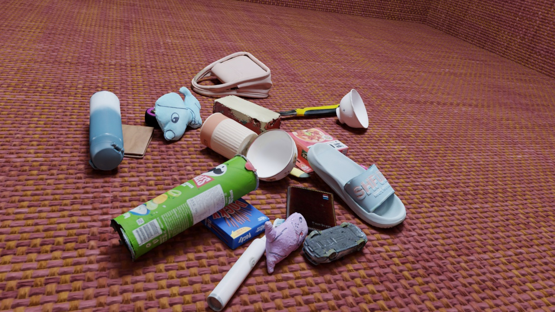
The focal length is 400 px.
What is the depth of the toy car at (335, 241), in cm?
67.3
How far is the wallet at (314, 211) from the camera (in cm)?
75.8
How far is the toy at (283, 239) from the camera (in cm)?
64.5
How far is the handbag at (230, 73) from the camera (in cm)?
123.1
